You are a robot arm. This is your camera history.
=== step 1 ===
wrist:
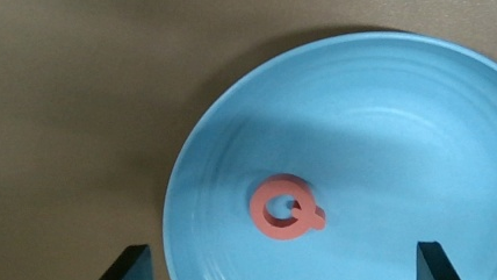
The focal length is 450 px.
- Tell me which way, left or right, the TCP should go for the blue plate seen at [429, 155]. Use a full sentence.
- From the hand's current position, the blue plate seen at [429, 155] is to the right.
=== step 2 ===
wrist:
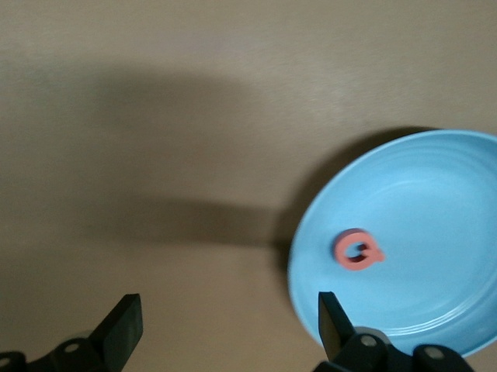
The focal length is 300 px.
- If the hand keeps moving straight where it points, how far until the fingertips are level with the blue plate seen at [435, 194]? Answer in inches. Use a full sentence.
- The approach-axis offset between the TCP and the blue plate seen at [435, 194] is 2.5 inches.
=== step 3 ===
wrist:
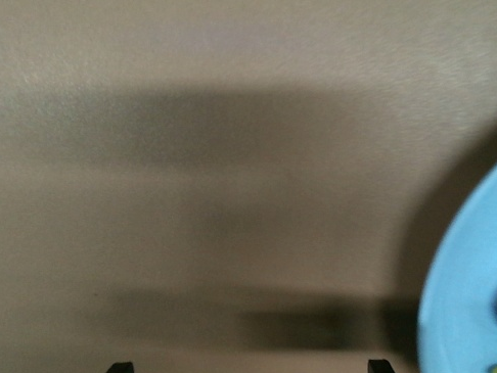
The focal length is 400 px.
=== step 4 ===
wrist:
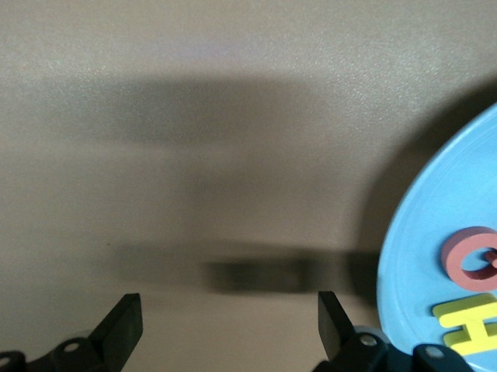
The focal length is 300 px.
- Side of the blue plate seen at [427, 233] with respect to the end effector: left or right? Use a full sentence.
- The blue plate seen at [427, 233] is positioned to the gripper's right.
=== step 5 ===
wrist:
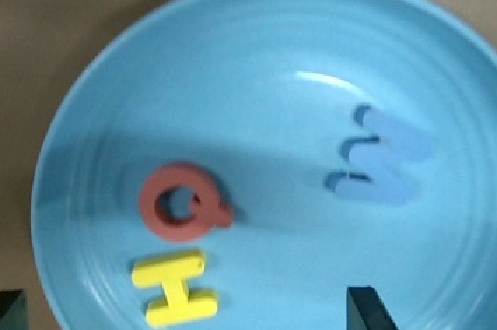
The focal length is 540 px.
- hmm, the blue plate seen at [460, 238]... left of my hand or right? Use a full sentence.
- To reach the blue plate seen at [460, 238], the hand has to go right.
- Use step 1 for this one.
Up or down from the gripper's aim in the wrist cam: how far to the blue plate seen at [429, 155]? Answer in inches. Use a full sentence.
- In the wrist camera image, the vertical offset of the blue plate seen at [429, 155] from the gripper's pointing line is 0.7 inches up.
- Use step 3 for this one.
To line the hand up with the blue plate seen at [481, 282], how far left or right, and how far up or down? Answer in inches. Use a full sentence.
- In the wrist camera view, aligning the jaws with the blue plate seen at [481, 282] takes a move of 3.8 inches right and 1.4 inches up.
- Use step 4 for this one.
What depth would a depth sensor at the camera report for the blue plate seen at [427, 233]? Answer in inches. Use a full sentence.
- The camera is separated from the blue plate seen at [427, 233] by 5.9 inches.
